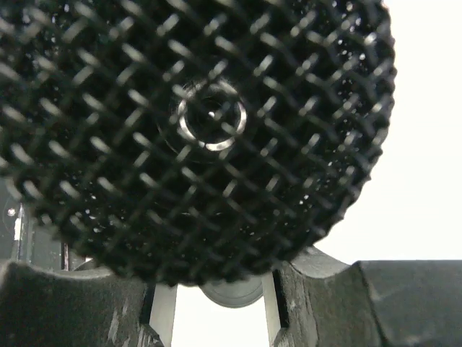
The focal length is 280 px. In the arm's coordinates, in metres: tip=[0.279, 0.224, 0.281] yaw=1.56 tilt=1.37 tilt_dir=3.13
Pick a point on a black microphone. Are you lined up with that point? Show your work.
Black microphone: pixel (190, 141)
Spot straight below the gripper: (232, 285)
Gap right in the image: about -0.001 m
Gap up in the image: about -0.020 m (measured in the arm's xy plane; from this camera angle, the point appears above the landing spot)
Image right, in the arm's axes = (cos(yaw), sin(yaw)) = (cos(1.56), sin(1.56)) = (0.011, 1.000)
Image up, in the arm's axes = (-sin(yaw), cos(yaw)) = (-1.000, 0.011)
Move = gap right * image right + gap up * image up = -0.001 * (0.011, 1.000) + (-0.020) * (-1.000, 0.011) = (0.020, -0.001) m
Goal = tip + move = (0.279, 0.224) + (0.020, -0.001) = (0.299, 0.223) m
Length of the move = sqrt(0.020^2 + (-0.001)^2) = 0.02002 m
Lined up (within 0.02 m)? 0.02002 >= 0.02, so no
